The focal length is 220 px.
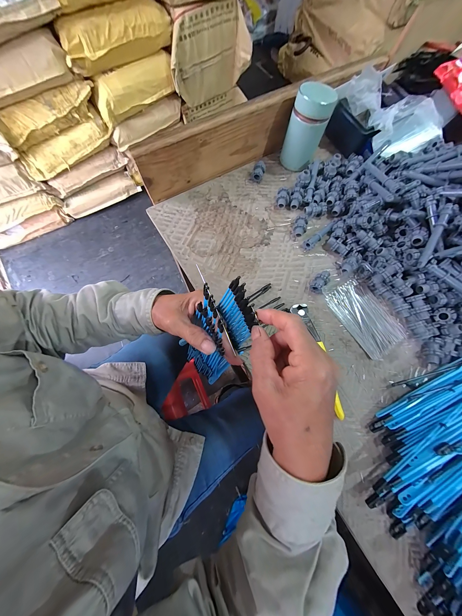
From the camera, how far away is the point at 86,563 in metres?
0.161

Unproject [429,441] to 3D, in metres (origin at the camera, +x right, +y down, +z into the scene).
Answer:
(0.250, 0.167, 0.271)

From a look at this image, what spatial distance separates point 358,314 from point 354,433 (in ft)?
0.578

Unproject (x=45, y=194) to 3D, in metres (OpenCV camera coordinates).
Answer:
(-0.902, -0.553, 1.051)

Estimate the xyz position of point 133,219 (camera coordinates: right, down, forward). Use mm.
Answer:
(-568, -514, 1258)

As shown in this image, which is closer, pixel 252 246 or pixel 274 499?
pixel 274 499

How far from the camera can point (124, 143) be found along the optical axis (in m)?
1.056

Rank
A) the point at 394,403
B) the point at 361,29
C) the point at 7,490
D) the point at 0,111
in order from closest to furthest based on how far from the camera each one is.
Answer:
the point at 7,490 → the point at 394,403 → the point at 0,111 → the point at 361,29

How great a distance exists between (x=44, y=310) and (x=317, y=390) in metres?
0.331

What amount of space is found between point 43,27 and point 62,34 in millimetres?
52

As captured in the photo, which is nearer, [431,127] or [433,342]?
[433,342]

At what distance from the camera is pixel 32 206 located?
1053mm

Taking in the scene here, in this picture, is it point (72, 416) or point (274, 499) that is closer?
point (274, 499)

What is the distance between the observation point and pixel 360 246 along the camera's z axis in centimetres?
36.5

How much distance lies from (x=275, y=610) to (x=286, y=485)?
82 mm

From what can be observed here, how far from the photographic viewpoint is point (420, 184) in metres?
0.346

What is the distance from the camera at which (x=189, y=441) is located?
0.448m

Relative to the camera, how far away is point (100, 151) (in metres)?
1.043

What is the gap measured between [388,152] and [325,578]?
1.865ft

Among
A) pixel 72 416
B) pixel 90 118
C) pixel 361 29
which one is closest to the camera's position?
pixel 72 416

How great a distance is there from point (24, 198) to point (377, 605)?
6.853 ft

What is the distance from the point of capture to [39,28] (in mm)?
711

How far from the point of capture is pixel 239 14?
36.31 inches
